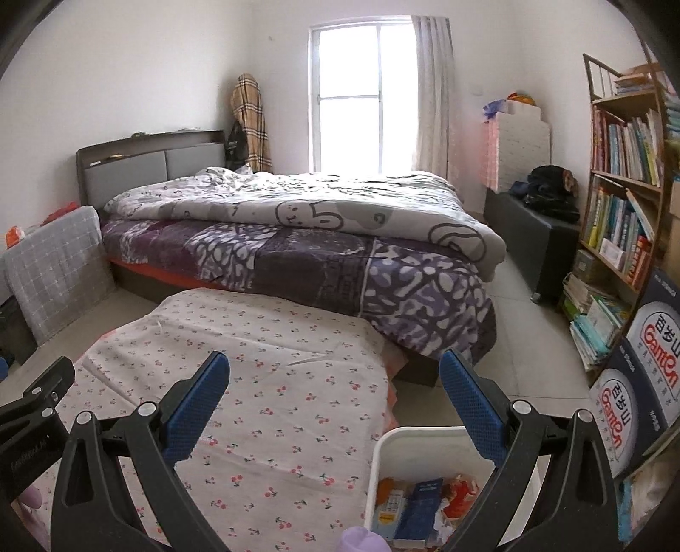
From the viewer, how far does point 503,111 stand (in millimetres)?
1379

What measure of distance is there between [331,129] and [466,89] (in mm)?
1439

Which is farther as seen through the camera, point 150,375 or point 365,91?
point 365,91

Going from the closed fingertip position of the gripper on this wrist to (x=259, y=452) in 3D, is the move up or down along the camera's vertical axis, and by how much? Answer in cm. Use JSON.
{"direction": "down", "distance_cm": 17.5}

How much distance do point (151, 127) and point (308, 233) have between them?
1.928 metres

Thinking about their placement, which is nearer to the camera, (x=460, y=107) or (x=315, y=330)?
(x=315, y=330)

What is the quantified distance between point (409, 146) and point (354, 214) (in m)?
2.032

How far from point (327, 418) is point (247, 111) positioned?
2.806m

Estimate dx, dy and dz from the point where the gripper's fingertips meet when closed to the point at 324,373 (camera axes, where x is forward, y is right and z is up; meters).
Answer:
(0.256, -0.016, -0.104)

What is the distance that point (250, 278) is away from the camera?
2.081ft

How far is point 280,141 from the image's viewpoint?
2.548 m

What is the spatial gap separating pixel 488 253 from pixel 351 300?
35.3cm

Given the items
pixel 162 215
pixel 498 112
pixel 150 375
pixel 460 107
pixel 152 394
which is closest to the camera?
pixel 152 394

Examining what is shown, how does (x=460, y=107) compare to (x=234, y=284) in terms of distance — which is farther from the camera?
(x=460, y=107)

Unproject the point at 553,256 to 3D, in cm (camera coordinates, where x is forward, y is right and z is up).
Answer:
(83.6, 94.2, 10.7)

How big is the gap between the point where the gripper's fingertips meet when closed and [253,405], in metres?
0.270

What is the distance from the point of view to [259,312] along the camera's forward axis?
0.520m

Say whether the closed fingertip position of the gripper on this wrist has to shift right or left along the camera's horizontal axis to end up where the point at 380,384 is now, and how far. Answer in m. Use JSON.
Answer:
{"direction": "right", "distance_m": 0.068}

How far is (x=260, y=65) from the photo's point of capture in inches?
84.04

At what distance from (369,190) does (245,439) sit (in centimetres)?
110.2

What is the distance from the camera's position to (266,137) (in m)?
2.535

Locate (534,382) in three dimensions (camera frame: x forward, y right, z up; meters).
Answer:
(0.606, 0.634, -0.322)

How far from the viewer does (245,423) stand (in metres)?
0.302

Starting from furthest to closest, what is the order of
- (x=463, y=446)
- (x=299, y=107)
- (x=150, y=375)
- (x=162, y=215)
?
(x=299, y=107), (x=162, y=215), (x=150, y=375), (x=463, y=446)

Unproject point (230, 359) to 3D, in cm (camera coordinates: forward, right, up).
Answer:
(40.0, -17.4, -13.0)

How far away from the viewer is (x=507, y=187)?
1.546 meters

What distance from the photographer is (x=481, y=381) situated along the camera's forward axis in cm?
8.1
